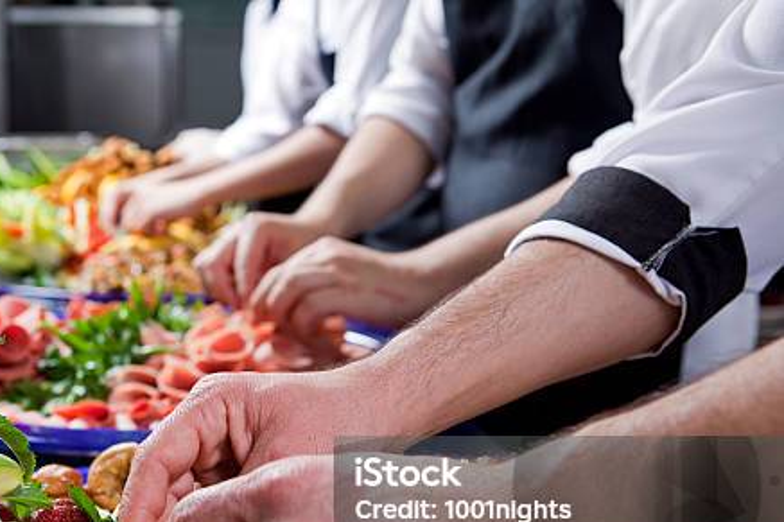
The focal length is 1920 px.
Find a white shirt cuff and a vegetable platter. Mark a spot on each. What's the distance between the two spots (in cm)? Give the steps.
White shirt cuff: at (612, 255), depth ≈ 123.8 cm
Vegetable platter: at (113, 361), depth ≈ 166.1 cm
Offset in the image plane ≈ 35.4 cm
Depth offset = 166.1 - 123.8 = 42.3 cm
Straight-line distance = √(offset in the image plane² + depth offset²) = √(35.4² + 42.3²) = 55.2 cm
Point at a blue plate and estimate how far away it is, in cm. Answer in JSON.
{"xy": [110, 438], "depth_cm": 141.8}
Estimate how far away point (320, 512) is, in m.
0.957
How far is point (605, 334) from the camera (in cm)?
125.2
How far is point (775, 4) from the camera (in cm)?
126.7
